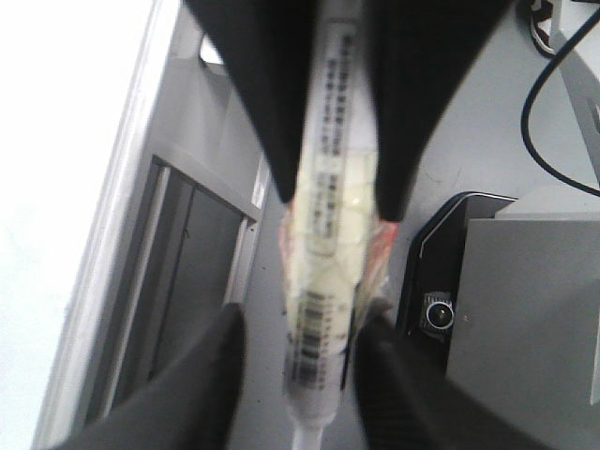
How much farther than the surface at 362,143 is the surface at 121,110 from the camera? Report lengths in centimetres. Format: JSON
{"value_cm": 20.4}
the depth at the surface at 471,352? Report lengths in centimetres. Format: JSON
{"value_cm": 75.2}
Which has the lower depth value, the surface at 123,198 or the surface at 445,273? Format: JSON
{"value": "surface at 123,198"}
